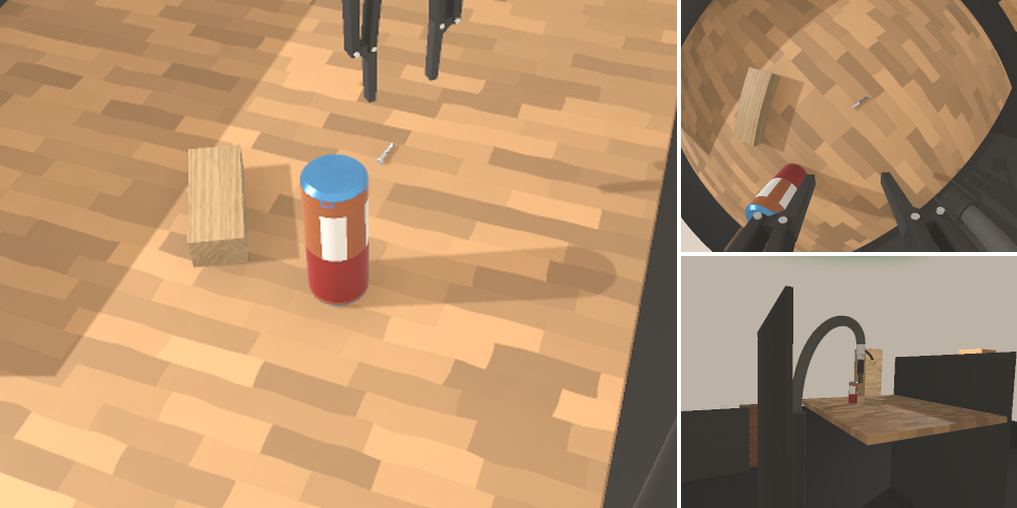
Input: At what distance from the camera does the bolt near (x=859, y=102) appear (cm)? Round it.
Output: 23
Input: How far is the can near (x=777, y=192) from where the picture was taken (cm)? Round it.
Output: 15
Input: How far away does the block near (x=754, y=106) sit from the point where this was shot (cm)? Round it.
Output: 20
Input: How far is the point at (x=969, y=46) from where the picture was taken (cm)? Round it.
Output: 22
Input: What distance separates the point at (x=724, y=95) from the camera (cm)? Round it.
Output: 23
Input: Compute the depth of the point at (x=837, y=215) in camera coordinates. Give it in cm. Round it.
Output: 27
Input: Find the distance between the point at (x=1006, y=167) and the camera. Give it in cm. Round it.
Output: 29
